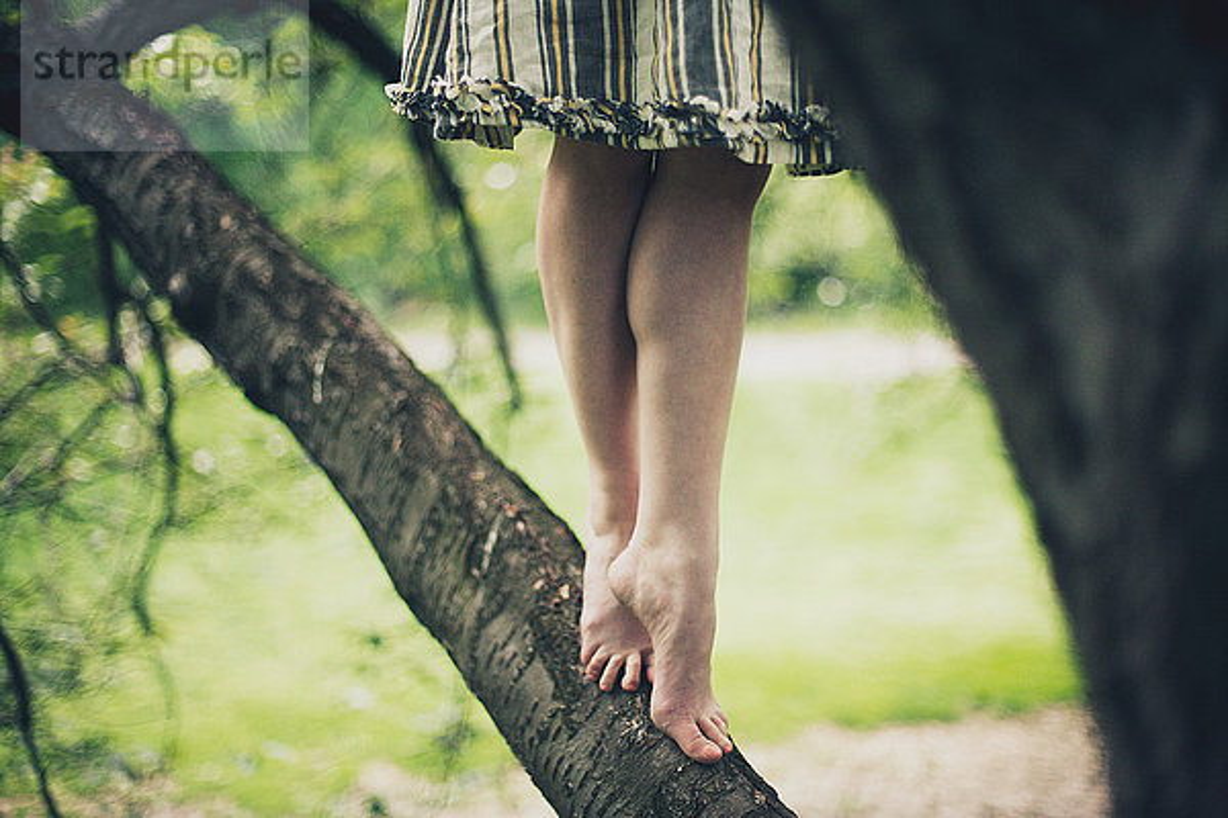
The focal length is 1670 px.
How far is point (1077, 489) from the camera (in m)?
0.938
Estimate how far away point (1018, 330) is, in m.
0.935
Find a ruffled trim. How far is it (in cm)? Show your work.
Location: (623, 123)
Opposite edges: (389, 99), (836, 140)
Size in the image = √((836 − 389)² + (140 − 99)²) = 449 px
Physical size ≈ 43.0 cm
Distance = focal length × physical size / size in the image = 1670 × 43.0 / 449 = 159.9 cm
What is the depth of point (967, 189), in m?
0.935
